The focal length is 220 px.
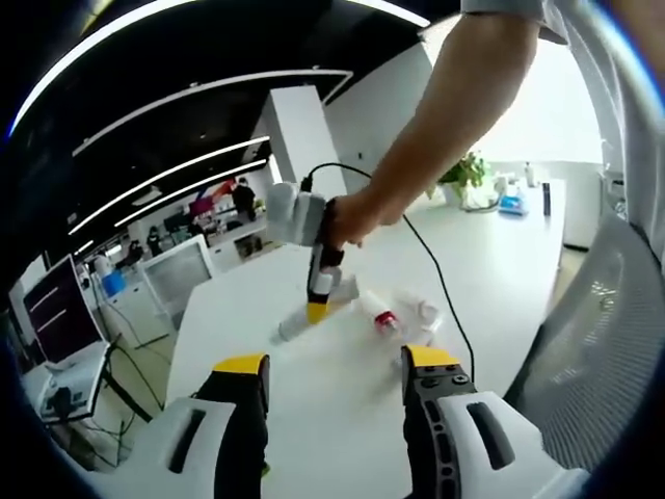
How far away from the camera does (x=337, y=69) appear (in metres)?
2.552

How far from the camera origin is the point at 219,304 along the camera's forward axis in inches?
27.28

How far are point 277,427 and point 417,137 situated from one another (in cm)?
40.1

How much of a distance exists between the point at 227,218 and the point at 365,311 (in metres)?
4.276

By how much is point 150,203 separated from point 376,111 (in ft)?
19.386

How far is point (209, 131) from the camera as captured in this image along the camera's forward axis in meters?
3.210

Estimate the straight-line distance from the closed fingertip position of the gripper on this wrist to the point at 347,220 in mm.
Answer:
153

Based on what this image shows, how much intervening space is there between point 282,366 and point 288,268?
0.509 metres

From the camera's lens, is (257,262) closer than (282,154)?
Yes

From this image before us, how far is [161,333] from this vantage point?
189.0cm

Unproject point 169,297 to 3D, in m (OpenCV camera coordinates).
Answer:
(-0.937, 0.272, 0.956)

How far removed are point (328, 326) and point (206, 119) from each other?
390.4 cm

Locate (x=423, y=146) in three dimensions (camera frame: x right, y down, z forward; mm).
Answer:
(85, -102, 189)

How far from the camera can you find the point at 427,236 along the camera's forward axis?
0.746 m

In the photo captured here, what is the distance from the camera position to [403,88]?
7.466ft

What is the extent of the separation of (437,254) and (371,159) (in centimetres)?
316.5

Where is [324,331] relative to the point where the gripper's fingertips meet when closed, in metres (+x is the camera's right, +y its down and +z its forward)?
(-0.022, 0.116, 0.304)

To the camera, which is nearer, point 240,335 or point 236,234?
point 240,335

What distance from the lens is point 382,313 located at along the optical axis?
376mm

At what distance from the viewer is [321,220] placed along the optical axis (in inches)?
10.30

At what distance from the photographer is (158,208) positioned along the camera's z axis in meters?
4.416

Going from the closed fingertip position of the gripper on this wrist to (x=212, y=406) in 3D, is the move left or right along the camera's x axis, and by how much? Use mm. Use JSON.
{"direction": "left", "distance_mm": 39}

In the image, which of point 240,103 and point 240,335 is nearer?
point 240,335

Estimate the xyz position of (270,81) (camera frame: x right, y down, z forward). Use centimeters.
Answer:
(-95.7, -242.4, 240.7)

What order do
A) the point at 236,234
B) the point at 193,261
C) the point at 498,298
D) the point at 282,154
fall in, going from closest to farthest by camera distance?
the point at 498,298 → the point at 193,261 → the point at 236,234 → the point at 282,154

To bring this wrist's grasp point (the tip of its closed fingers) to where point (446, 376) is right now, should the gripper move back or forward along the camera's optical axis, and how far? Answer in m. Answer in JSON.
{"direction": "back", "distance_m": 0.055}

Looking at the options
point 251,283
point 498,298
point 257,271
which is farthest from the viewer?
point 257,271
